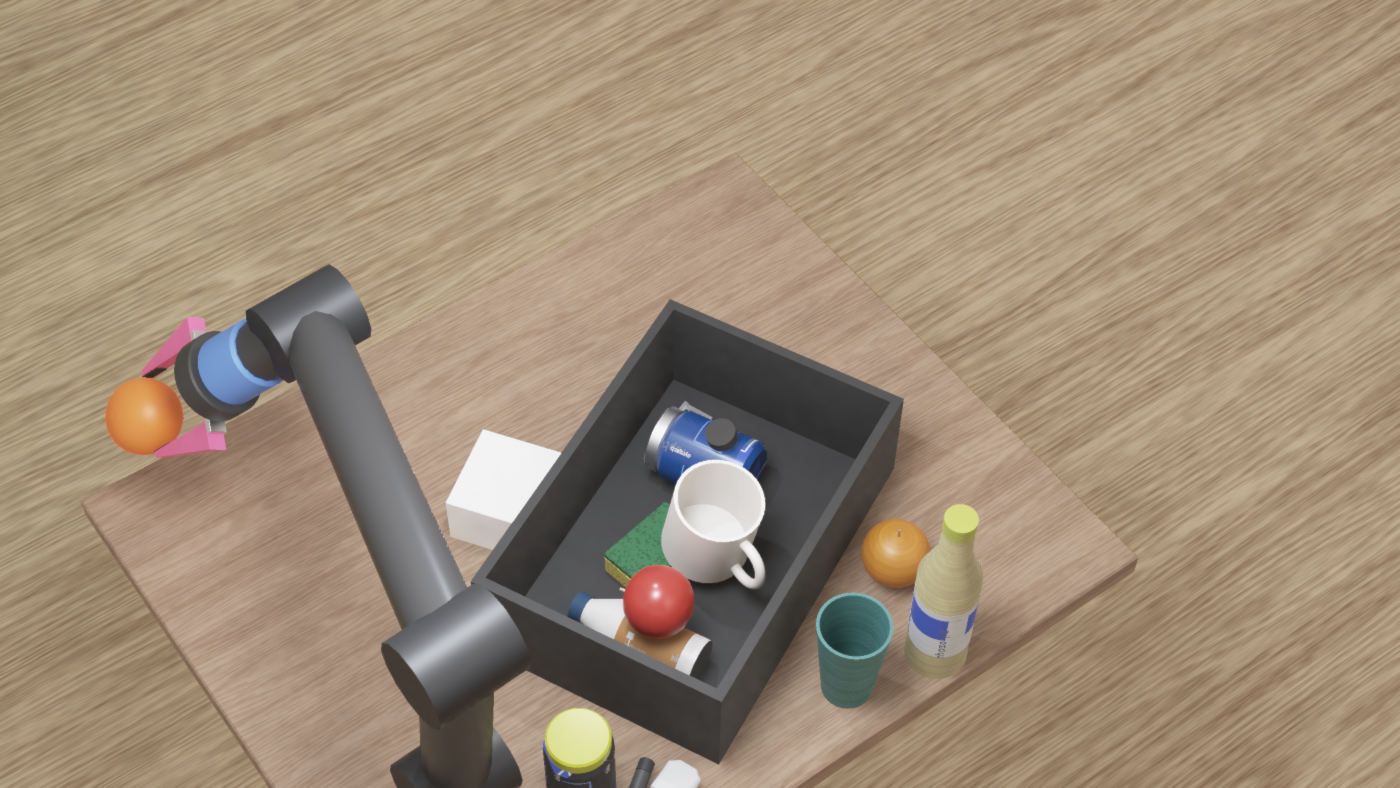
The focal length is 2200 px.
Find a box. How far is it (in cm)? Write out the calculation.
Location: (495, 487)
Edge pixels: (470, 542), (521, 441)
Apparent size = sqrt((521 - 470)**2 + (542 - 441)**2) = 113 px
True size ~ 11.1 cm
Distance = focal length * true size / apparent size = 2200 * 11.1 / 113 = 216.1 cm
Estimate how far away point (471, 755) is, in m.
1.75
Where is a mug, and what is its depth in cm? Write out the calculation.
Location: (715, 524)
Edge pixels: (713, 460), (713, 582)
Apparent size = 582 - 460 = 122 px
True size ~ 11.7 cm
Distance = focal length * true size / apparent size = 2200 * 11.7 / 122 = 211.0 cm
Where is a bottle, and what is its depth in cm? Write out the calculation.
Location: (945, 598)
Edge pixels: (915, 585), (979, 597)
Apparent size = sqrt((979 - 915)**2 + (597 - 585)**2) = 65 px
True size ~ 5.8 cm
Distance = focal length * true size / apparent size = 2200 * 5.8 / 65 = 196.3 cm
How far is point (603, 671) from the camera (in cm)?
201.1
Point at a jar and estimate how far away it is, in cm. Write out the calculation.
Location: (579, 751)
Edge pixels: (543, 748), (614, 748)
Apparent size = 614 - 543 = 71 px
True size ~ 6.2 cm
Distance = focal length * true size / apparent size = 2200 * 6.2 / 71 = 192.1 cm
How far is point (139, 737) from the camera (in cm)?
296.4
